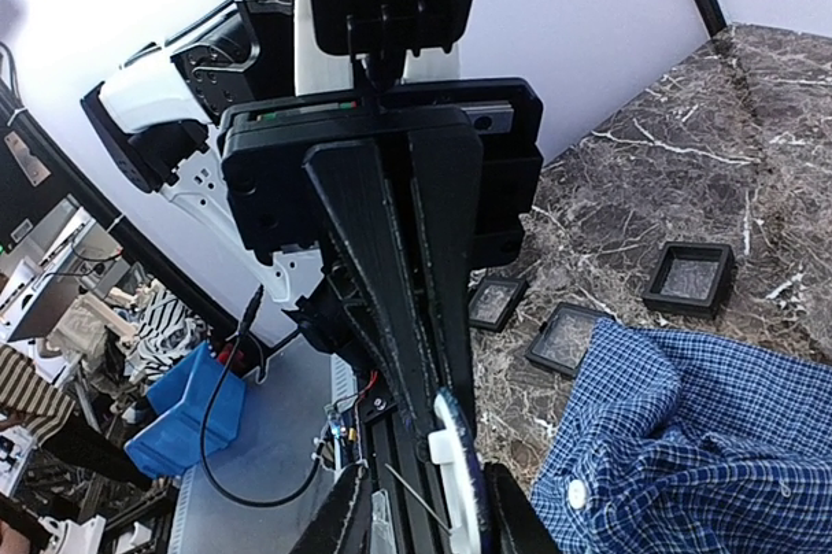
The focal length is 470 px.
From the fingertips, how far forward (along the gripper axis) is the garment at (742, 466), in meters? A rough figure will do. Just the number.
0.01
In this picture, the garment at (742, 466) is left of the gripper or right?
right
